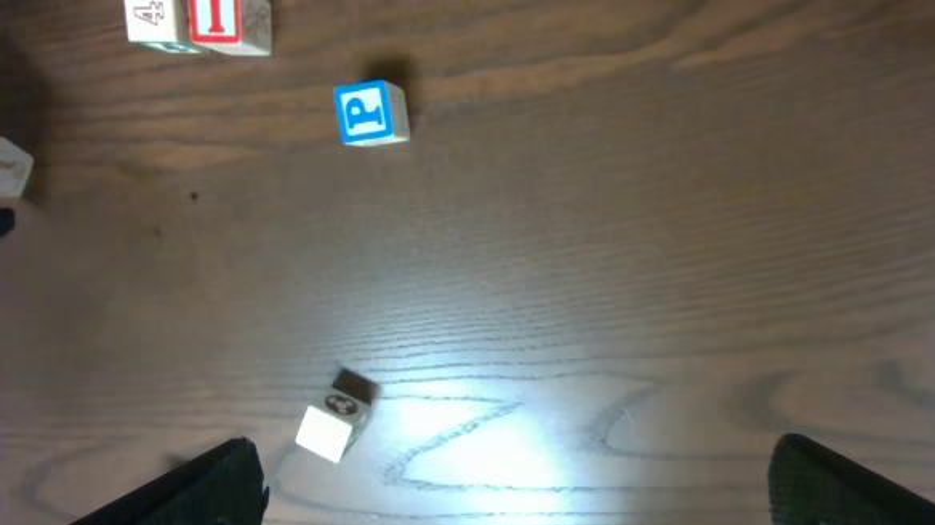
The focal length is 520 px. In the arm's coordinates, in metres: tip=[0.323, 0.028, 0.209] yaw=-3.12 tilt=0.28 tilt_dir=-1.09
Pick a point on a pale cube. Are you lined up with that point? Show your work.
Pale cube: at (148, 24)
Where the gripper would land: (556, 278)
Gap right in the image ≈ -0.225 m
Gap up in the image ≈ 0.140 m
Image right, in the arm's axes = (cos(yaw), sin(yaw)) = (cos(-3.12), sin(-3.12)) = (-1.000, -0.022)
Image up, in the arm's axes = (-sin(yaw), cos(yaw)) = (0.022, -1.000)
Move = gap right × image right + gap up × image up = -0.225 × (-1.000, -0.022) + 0.140 × (0.022, -1.000) = (0.228, -0.135) m
Target = tip + move = (0.323, 0.028) + (0.228, -0.135) = (0.551, -0.107) m
Distance to move = √(0.228² + (-0.135)²) = 0.265 m
Lined up (within 0.02 m)? 0.265 ≥ 0.02, so no
